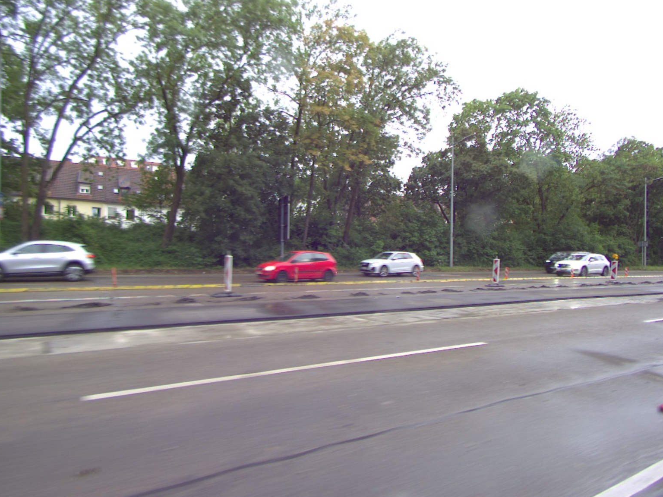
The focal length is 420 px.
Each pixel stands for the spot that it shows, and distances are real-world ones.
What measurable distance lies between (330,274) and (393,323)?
12.2m

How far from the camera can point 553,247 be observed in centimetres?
4356

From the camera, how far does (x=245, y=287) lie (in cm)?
1534

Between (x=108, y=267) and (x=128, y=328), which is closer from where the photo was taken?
(x=128, y=328)

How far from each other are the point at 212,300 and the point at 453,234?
27588 mm

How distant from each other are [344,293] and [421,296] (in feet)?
8.14

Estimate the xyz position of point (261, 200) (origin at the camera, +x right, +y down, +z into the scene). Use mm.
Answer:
(-4775, -3133, 28776)

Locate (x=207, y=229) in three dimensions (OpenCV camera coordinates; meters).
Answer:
(-7.27, -1.07, 24.69)

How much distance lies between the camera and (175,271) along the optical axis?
2133 cm

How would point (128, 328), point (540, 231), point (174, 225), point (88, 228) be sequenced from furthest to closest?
point (540, 231), point (174, 225), point (88, 228), point (128, 328)

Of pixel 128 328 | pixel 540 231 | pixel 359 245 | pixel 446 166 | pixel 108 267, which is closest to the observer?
pixel 128 328

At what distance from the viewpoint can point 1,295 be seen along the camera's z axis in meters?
11.3

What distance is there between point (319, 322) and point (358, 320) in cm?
98

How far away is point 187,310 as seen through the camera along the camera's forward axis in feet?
31.2

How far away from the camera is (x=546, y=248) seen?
4231 cm

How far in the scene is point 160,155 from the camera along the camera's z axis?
22.5m

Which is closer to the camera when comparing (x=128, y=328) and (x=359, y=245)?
(x=128, y=328)

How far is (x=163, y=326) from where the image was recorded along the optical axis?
796 centimetres

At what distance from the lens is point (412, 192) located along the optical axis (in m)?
41.5

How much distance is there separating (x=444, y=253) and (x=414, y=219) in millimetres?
3536

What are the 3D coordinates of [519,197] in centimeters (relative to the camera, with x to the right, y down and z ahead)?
(2121, -555, 4911)

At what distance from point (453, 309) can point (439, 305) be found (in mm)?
746

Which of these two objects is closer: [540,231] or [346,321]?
[346,321]
